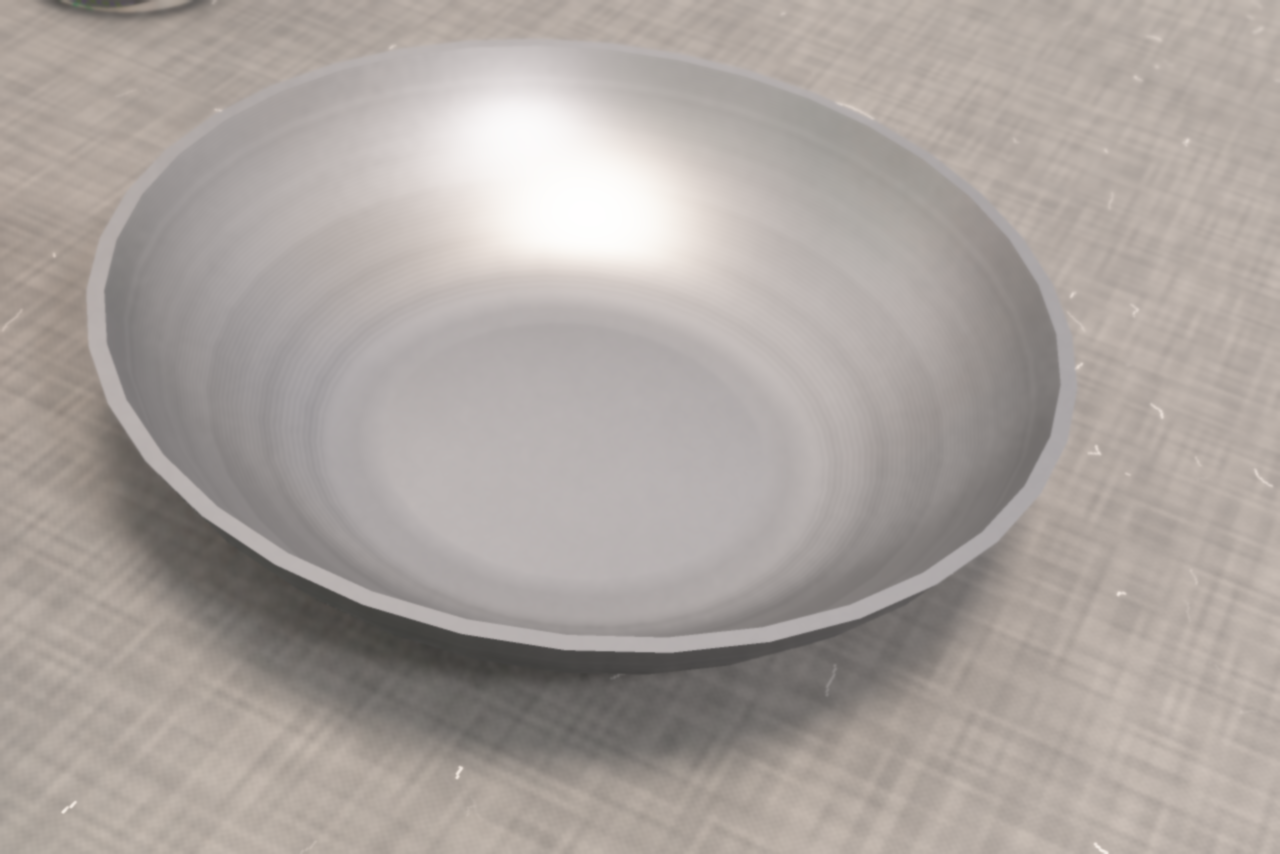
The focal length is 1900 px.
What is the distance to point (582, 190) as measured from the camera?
16.31 inches

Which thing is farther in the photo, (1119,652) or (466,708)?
(1119,652)

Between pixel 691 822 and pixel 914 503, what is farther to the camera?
pixel 914 503

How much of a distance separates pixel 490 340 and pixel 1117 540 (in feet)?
0.434

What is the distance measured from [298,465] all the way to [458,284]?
0.218 feet

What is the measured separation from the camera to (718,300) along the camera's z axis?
1.330ft

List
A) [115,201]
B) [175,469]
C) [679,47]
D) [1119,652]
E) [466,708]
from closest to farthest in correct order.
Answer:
1. [175,469]
2. [466,708]
3. [1119,652]
4. [115,201]
5. [679,47]

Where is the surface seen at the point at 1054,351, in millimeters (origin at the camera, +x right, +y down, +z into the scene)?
(76, -14, 349)

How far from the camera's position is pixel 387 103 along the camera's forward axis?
1.317ft

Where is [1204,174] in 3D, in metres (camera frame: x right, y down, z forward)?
(0.142, -0.064, 0.480)

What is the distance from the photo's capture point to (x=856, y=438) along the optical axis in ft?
1.229

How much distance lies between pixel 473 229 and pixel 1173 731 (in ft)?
0.579

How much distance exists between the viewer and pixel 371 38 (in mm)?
487

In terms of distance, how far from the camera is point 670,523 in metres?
0.357

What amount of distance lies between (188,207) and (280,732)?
0.109 m

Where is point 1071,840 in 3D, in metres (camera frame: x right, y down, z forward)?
(0.072, 0.069, 0.316)

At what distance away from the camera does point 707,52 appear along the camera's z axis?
499 millimetres

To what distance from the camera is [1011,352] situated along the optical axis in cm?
36.1

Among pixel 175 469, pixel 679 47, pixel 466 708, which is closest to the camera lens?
pixel 175 469

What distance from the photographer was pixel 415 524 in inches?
13.77

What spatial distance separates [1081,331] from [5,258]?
0.768 feet

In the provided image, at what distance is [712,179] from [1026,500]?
0.127 m
